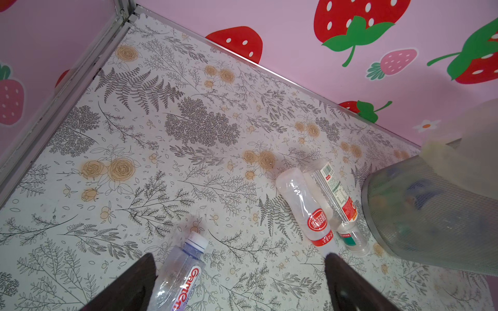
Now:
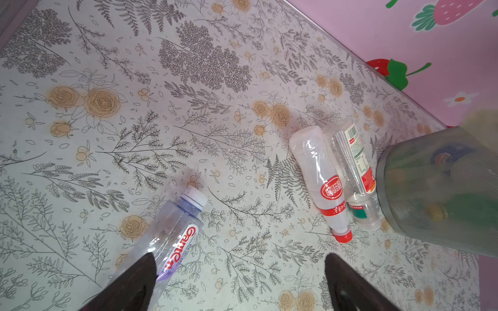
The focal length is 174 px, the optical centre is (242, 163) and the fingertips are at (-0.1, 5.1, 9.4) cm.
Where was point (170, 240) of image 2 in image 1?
[177, 282]
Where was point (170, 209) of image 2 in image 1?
[177, 253]
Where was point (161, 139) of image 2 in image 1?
[168, 192]
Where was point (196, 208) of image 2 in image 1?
[198, 251]
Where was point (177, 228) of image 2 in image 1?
[183, 271]
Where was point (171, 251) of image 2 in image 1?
[179, 292]
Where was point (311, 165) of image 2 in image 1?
[296, 201]
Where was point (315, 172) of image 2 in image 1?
[301, 208]
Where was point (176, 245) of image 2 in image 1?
[182, 286]
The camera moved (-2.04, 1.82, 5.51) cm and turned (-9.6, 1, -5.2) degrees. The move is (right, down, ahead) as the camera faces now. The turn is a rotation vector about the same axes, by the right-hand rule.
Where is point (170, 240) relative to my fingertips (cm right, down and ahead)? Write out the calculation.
In image 1: (177, 282)
Lens distortion: small
Without the rotation = (177, 282) rotated by (9.6, -1, 5.2) degrees = (171, 238)
Shift in y = 238 - 240 = -2 px, too small to triangulate
Depth ≈ 19.6 cm
Right of the camera ≈ -8.1 cm
Down from the camera ≈ 8.1 cm
From the fingertips = (right, down, depth) - fingertips = (-8.1, 8.1, 19.6) - (-0.1, 5.1, 9.4) = (-8.0, 3.0, 10.2) cm
If I closed now, would that point be between the fingertips? no
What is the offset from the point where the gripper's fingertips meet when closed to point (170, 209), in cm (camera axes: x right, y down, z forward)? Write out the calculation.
In image 1: (177, 253)
Lens distortion: small
Without the rotation = (177, 253) rotated by (9.6, -1, 5.2) degrees = (172, 213)
Shift in y = 213 - 209 = 4 px, too small to triangulate
Depth ≈ 20.6 cm
Right of the camera ≈ -8.4 cm
Down from the camera ≈ 5.0 cm
From the fingertips = (right, down, depth) - fingertips = (-8.4, 5.0, 20.6) - (-0.1, 5.1, 9.4) = (-8.3, -0.1, 11.2) cm
If I closed now, would that point be between the fingertips? no
